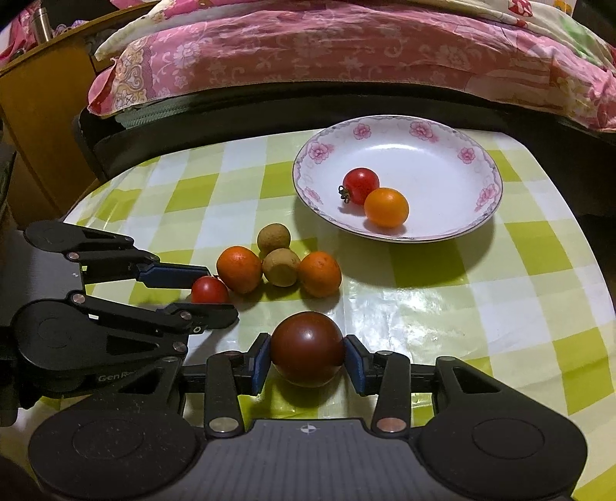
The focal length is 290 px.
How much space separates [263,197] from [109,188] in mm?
289

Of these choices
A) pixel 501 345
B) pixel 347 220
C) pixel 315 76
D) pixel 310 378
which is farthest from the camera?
pixel 315 76

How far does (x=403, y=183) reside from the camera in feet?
0.794

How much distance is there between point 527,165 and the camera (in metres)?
0.240

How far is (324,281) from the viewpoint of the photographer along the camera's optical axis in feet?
0.592

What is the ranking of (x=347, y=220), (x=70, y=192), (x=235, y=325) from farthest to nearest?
(x=70, y=192)
(x=347, y=220)
(x=235, y=325)

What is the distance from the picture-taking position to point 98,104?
29.7 centimetres

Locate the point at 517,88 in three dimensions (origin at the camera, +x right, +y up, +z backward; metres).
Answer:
(0.258, 0.228, -0.228)

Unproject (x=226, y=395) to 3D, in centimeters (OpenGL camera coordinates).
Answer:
(-2.2, -3.3, -6.9)

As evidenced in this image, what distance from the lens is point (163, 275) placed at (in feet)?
0.583

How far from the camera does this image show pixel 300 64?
0.883 ft

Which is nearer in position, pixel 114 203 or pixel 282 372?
pixel 282 372

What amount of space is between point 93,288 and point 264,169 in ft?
0.731

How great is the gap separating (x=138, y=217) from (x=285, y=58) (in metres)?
0.250

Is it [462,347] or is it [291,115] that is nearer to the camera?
[462,347]

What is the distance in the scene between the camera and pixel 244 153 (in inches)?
12.35

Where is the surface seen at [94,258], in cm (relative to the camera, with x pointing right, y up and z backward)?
(-12.9, 0.8, -13.5)

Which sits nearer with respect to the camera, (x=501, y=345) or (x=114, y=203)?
(x=501, y=345)

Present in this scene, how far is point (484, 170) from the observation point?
208mm

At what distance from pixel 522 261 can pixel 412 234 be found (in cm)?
9.7

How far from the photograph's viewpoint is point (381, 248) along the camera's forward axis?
0.214 meters

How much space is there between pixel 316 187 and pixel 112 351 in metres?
0.200

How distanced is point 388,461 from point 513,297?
0.597 ft
